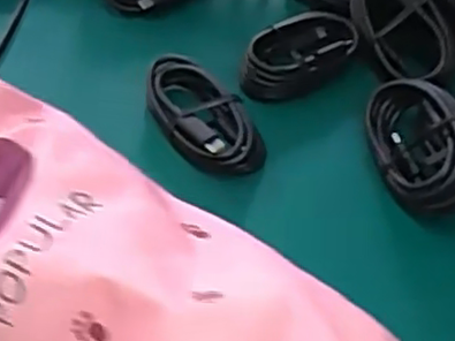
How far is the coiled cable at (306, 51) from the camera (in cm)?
42.9
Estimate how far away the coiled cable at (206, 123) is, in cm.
40.0
